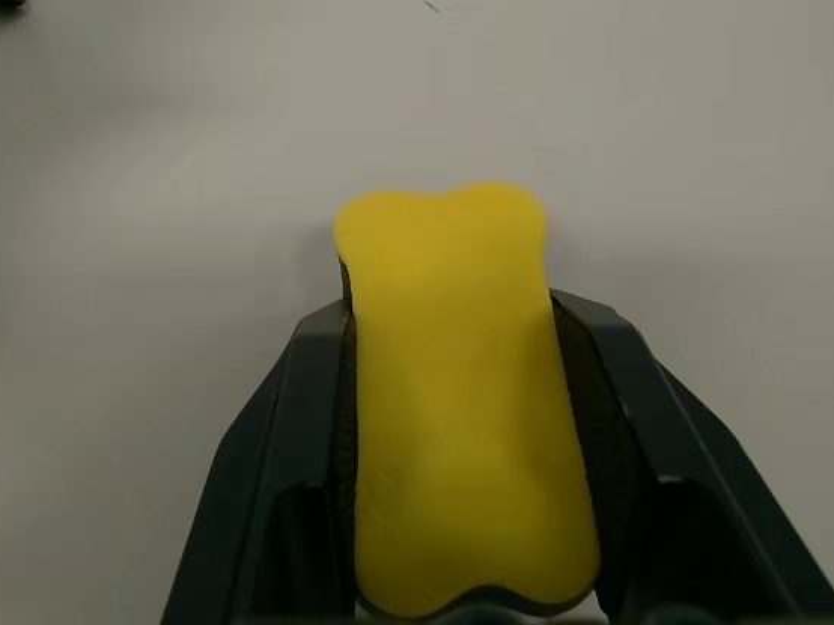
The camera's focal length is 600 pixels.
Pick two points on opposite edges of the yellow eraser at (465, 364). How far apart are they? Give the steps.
Physical span ≈ 6.0 cm
Edges: (454, 190), (479, 586)
Apparent span = √((479 - 454)² + (586 - 190)²) = 397 px
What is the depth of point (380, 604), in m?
0.071
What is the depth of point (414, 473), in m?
0.078
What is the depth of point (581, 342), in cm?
7.8
